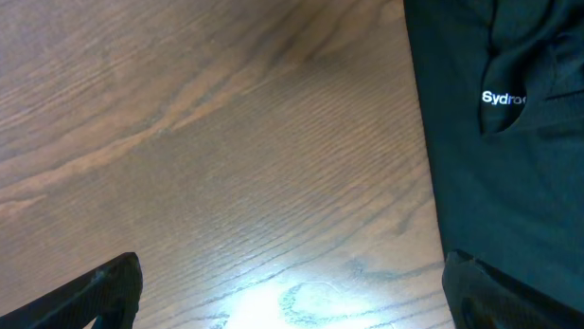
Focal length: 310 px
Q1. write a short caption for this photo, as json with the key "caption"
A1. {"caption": "dark fabric lying on a brown wooden surface, seen between two black gripper fingers"}

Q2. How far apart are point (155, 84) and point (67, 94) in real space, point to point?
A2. 90 millimeters

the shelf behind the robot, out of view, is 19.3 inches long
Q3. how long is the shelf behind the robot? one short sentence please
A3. the shelf is 19.3 inches long.

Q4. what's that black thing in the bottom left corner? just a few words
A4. a gripper finger

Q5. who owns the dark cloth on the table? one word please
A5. unknown

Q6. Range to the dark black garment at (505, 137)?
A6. 268 millimeters

